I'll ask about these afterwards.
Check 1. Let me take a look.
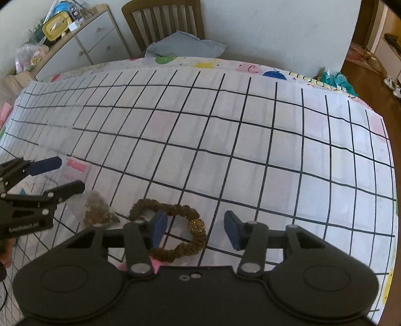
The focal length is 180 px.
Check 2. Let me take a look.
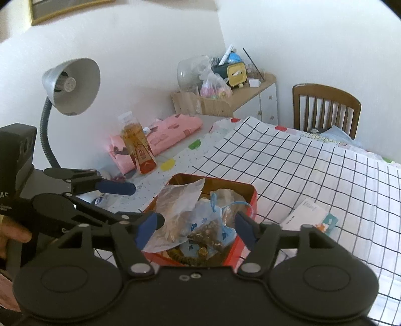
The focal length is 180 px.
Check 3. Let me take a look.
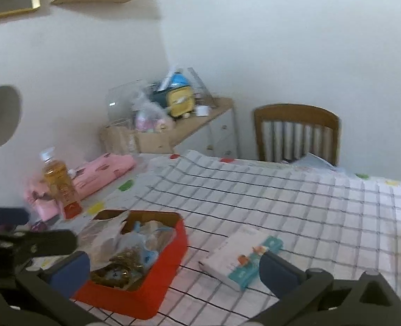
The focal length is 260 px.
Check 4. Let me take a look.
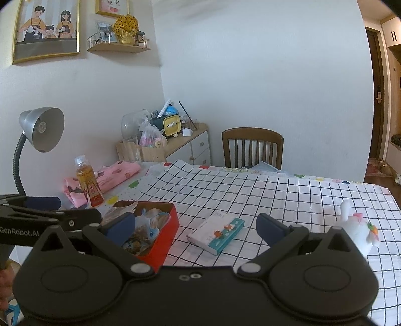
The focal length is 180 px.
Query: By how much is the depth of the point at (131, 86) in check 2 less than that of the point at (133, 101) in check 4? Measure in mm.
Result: 398
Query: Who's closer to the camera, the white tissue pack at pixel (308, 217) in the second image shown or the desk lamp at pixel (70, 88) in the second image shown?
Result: white tissue pack
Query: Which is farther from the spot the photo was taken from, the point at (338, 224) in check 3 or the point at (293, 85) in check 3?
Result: point at (293, 85) in check 3
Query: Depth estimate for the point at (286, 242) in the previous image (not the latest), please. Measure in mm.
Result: 424
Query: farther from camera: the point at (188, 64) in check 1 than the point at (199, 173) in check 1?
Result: Yes.
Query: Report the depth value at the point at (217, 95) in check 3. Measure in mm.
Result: 1409
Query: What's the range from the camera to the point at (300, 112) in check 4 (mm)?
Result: 1077
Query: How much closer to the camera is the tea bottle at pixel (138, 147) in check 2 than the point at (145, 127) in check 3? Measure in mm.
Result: 477
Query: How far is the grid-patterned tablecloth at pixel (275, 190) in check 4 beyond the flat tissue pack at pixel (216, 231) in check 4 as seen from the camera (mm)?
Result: 153
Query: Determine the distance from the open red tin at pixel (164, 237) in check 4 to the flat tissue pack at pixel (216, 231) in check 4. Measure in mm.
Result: 116
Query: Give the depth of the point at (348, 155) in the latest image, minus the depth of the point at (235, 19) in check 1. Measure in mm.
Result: 354
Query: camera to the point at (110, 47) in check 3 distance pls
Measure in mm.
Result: 1072
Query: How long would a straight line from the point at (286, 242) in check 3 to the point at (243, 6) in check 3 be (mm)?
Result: 1155
